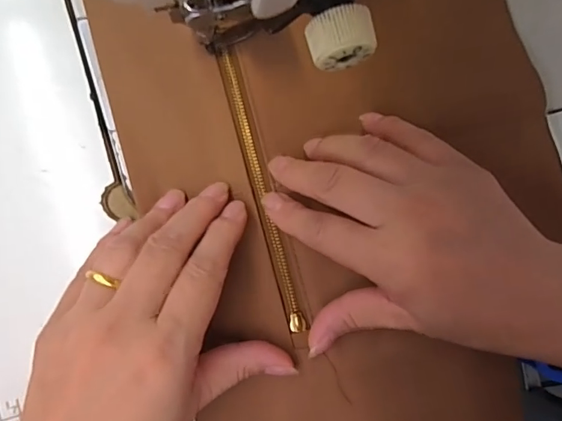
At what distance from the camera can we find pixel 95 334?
0.642 feet

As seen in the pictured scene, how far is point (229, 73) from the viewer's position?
262mm

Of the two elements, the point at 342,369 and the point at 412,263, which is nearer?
the point at 412,263

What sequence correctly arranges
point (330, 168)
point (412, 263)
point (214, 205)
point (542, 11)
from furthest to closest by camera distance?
point (542, 11) → point (214, 205) → point (330, 168) → point (412, 263)

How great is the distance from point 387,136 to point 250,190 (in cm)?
8.0

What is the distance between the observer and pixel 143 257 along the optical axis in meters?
0.210

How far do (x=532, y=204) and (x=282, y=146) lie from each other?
14.9cm

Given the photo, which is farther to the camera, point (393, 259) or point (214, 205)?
point (214, 205)

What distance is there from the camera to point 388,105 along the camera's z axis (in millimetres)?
261

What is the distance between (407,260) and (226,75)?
0.147 m

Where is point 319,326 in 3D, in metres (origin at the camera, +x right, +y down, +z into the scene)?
(0.021, 0.061, 0.237)

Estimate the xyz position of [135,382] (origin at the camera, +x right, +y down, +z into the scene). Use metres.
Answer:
(-0.060, 0.072, 0.191)

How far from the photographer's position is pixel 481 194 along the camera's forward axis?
0.207 meters

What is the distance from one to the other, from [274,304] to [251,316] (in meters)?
0.014

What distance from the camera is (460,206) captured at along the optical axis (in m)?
0.200

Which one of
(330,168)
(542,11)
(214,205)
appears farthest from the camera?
(542,11)

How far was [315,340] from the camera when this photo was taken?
237 mm

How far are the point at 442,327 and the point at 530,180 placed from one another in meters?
0.115

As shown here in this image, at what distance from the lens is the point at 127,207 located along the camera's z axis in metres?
0.257

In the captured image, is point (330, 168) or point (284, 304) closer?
point (330, 168)

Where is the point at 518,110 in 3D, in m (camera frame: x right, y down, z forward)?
(0.138, -0.058, 0.261)

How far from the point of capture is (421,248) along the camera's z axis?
18.9 centimetres

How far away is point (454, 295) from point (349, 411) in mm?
102
